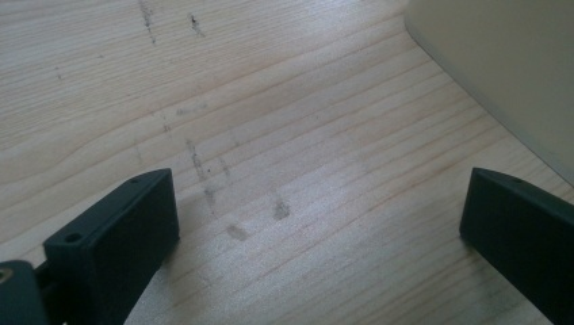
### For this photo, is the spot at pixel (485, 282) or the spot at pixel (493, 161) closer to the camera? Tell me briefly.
Looks like the spot at pixel (485, 282).

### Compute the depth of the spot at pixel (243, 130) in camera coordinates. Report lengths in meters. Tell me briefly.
0.148 m or so.

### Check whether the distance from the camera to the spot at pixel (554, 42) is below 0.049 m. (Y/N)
N.

